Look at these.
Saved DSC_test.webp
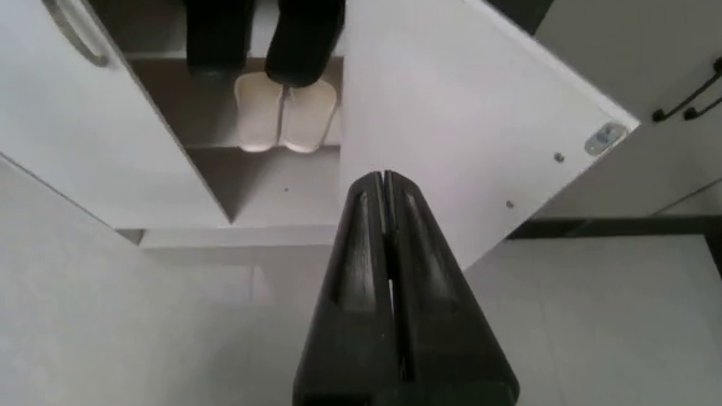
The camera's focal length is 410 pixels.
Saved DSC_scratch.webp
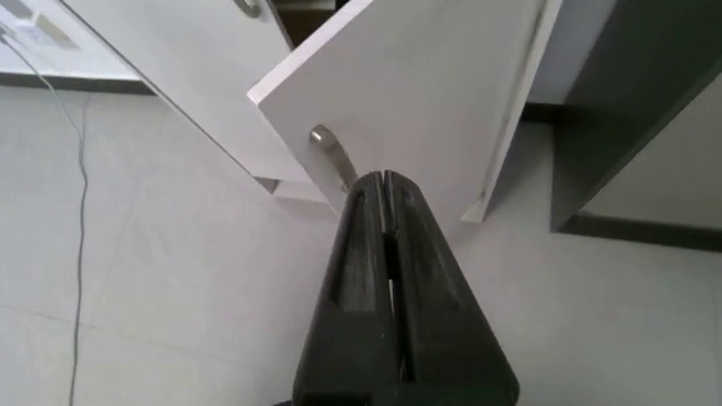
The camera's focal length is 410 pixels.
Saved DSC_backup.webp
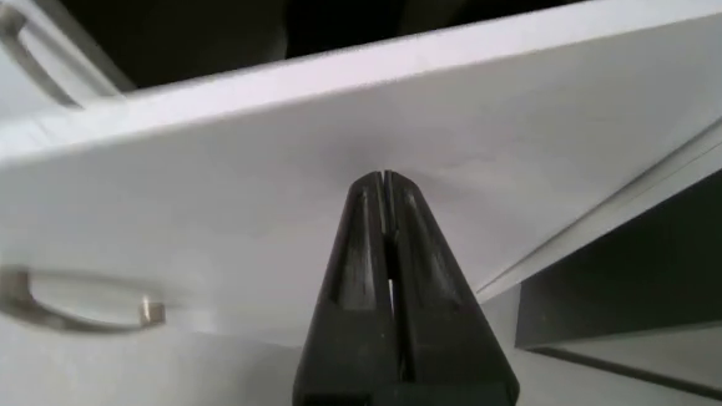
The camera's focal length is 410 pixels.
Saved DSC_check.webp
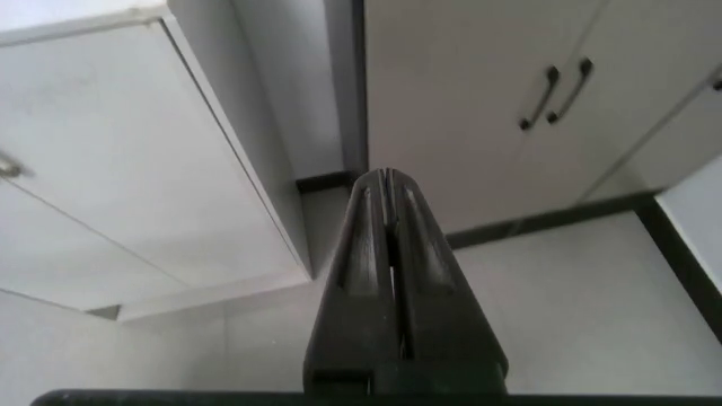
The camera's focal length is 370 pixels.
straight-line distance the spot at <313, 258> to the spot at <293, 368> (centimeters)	30
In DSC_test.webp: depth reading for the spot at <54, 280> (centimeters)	101
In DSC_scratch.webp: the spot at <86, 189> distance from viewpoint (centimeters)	128
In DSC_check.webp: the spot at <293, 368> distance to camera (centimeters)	93
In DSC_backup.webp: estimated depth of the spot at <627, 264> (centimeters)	49
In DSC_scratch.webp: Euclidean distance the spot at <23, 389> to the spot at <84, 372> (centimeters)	22
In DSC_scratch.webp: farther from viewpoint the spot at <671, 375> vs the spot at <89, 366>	spot at <89, 366>
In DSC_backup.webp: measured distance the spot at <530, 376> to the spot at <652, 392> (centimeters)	24
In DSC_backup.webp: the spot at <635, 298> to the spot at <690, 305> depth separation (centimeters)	9
